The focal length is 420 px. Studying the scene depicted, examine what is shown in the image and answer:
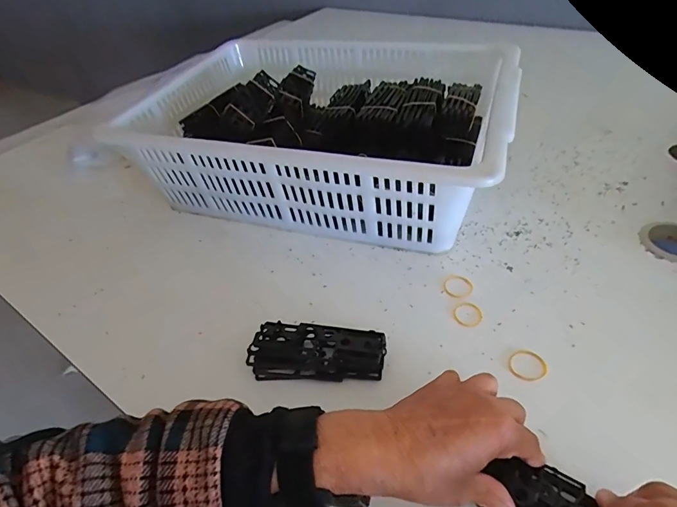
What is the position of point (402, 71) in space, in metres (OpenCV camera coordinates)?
(0.104, -0.294, 0.676)

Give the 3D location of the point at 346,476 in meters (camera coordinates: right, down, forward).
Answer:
(0.005, 0.126, 0.237)

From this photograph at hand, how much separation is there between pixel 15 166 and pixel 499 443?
1.011 metres

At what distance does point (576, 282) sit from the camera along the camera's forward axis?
456mm

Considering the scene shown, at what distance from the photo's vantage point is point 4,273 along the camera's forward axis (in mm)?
1126

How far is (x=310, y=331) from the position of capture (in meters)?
0.417

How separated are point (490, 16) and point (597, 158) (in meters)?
0.889

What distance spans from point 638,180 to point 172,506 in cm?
66.0

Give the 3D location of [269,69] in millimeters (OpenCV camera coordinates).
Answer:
(-129, -344, 779)

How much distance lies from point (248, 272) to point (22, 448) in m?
0.309

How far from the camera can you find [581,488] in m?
0.294

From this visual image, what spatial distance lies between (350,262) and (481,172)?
7.48 inches

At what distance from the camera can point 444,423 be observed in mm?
258

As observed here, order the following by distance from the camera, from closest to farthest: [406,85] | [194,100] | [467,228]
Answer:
[467,228], [406,85], [194,100]

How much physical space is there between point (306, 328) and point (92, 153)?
1.825 feet

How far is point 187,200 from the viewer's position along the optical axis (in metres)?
0.594

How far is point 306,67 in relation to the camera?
0.751 metres

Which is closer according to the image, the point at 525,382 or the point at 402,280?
the point at 525,382

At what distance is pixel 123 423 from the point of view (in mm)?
268

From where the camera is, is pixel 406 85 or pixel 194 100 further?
pixel 194 100

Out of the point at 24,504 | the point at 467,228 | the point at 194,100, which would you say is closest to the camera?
the point at 24,504

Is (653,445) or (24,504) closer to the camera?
(24,504)

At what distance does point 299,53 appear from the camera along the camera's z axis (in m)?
0.751
